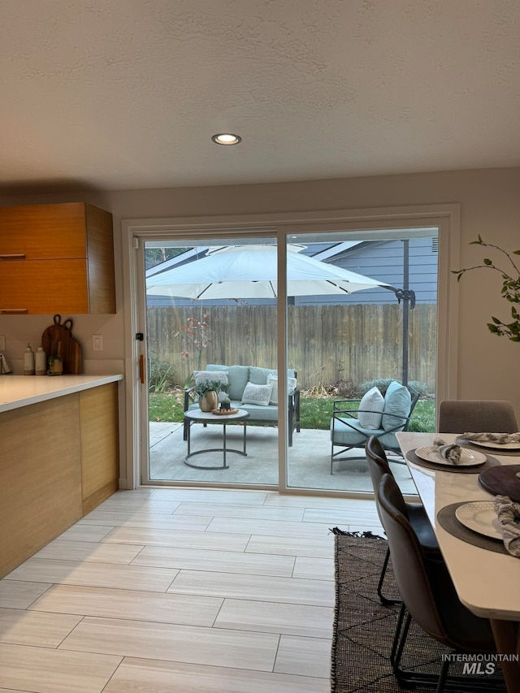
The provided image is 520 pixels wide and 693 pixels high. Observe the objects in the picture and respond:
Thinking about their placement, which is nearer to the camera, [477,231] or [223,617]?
[223,617]

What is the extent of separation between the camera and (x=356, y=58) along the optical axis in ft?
5.83

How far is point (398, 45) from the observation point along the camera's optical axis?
169cm

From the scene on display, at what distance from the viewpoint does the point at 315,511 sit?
3.28 m

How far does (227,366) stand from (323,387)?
0.79 meters

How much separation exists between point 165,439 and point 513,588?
10.3 ft

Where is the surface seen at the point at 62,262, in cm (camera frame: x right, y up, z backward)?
(-141, 60, -331)

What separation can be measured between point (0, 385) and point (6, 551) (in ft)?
3.73

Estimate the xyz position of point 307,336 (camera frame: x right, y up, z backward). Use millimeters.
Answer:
(367, 75, -3578)

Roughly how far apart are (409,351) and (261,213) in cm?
150

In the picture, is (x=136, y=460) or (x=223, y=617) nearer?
(x=223, y=617)

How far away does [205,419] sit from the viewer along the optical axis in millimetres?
3754

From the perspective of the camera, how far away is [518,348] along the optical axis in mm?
3156

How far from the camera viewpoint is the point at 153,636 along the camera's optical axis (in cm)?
201

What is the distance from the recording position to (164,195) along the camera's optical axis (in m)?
3.56

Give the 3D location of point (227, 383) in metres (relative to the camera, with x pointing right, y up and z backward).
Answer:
(-0.26, -0.30, -3.75)

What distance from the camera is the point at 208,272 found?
12.1 ft

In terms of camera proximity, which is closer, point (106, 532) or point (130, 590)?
point (130, 590)

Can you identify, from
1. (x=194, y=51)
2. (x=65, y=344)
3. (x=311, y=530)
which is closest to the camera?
(x=194, y=51)

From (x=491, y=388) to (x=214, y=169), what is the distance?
2.43 metres

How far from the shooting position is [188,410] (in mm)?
3809

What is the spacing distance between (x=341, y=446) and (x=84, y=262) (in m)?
2.33

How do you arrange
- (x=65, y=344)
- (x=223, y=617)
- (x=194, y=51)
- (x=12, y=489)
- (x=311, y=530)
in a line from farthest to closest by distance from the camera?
(x=65, y=344) → (x=311, y=530) → (x=12, y=489) → (x=223, y=617) → (x=194, y=51)
